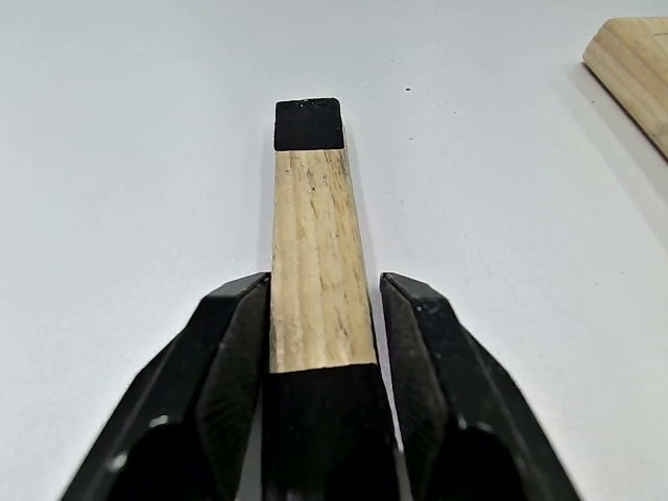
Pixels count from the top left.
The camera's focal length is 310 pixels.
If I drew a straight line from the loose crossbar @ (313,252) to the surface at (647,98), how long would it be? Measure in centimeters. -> 15.6cm
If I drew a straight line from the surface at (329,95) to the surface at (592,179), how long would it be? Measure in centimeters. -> 11.3cm
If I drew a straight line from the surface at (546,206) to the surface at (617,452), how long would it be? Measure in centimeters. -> 7.9cm
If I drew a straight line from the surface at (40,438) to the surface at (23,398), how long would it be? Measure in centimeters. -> 1.3cm
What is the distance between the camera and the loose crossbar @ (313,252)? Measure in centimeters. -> 9.3cm
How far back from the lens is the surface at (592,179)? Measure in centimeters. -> 12.3cm
